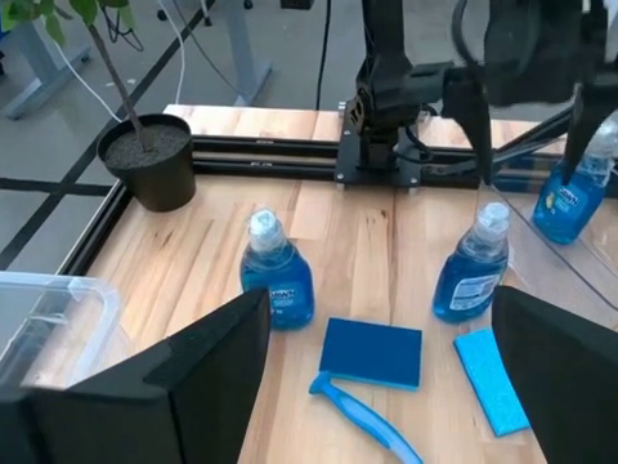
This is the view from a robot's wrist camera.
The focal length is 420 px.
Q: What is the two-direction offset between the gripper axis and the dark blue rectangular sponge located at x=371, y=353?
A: right by 0.015 m / down by 0.214 m
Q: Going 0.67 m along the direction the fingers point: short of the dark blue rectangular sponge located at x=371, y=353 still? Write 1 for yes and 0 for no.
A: 0
